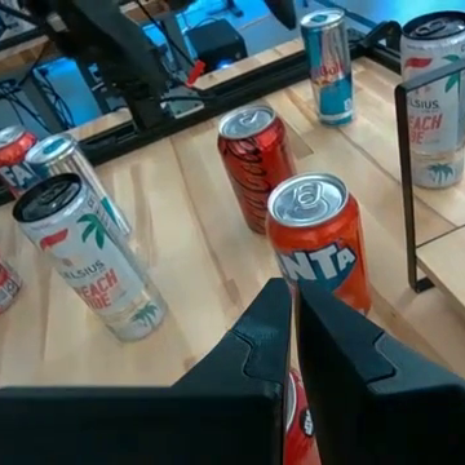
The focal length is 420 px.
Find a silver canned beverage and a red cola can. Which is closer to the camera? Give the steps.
Silver canned beverage: at (60, 212), depth ≈ 29.3 cm
Red cola can: at (255, 150), depth ≈ 36.8 cm
Compare the depths: 29.3 < 36.8
Closer: silver canned beverage
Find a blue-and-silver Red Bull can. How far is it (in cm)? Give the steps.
Pixel: (323, 30)
Endpoints: (311, 70), (350, 64)
Span in pixels = sqrt((350 - 311)^2 + (70 - 64)^2) = 39 px
True span ≈ 4.9 cm
Depth = focal length * true span / span in pixels = 420 * 4.9 / 39 = 52.8 cm
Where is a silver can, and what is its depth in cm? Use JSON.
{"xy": [57, 156], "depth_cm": 41.7}
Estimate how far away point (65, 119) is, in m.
1.707
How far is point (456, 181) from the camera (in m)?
0.425
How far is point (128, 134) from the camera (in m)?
0.686
